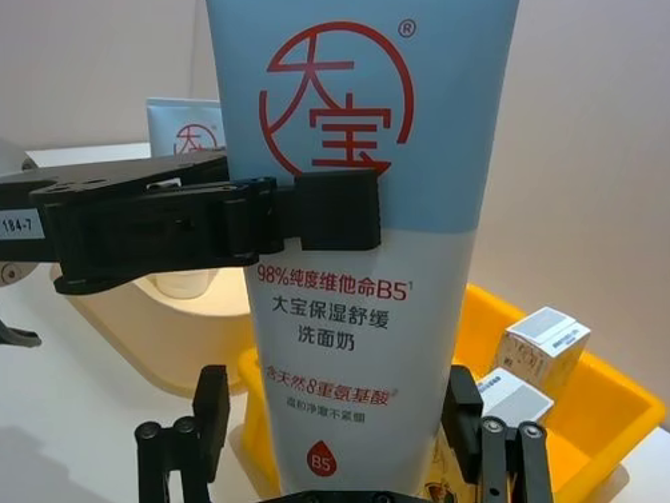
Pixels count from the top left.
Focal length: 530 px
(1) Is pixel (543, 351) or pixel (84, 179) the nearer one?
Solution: pixel (84, 179)
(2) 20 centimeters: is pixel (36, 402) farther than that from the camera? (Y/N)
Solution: Y
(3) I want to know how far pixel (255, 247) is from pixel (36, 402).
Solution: 29 centimeters
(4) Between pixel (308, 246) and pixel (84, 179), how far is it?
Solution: 6 centimeters
